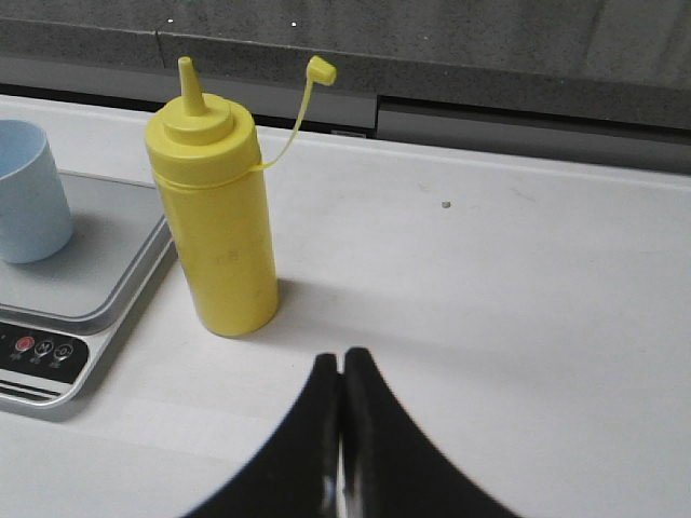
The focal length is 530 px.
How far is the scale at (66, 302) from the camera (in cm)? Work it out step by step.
True span ≈ 8.3 cm
Edge pixels: (29, 263), (121, 322)
Apparent span = √((121 - 29)² + (322 - 263)²) = 109 px
Distance = focal length × true span / apparent span = 530 × 8.3 / 109 = 40.4 cm
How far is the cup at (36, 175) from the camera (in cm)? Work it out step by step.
True span ≈ 9.5 cm
Edge pixels: (36, 126), (36, 260)
Apparent span = 260 - 126 = 134 px
Distance = focal length × true span / apparent span = 530 × 9.5 / 134 = 37.6 cm
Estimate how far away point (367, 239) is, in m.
0.468
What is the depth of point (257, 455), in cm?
7.5
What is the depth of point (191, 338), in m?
0.391
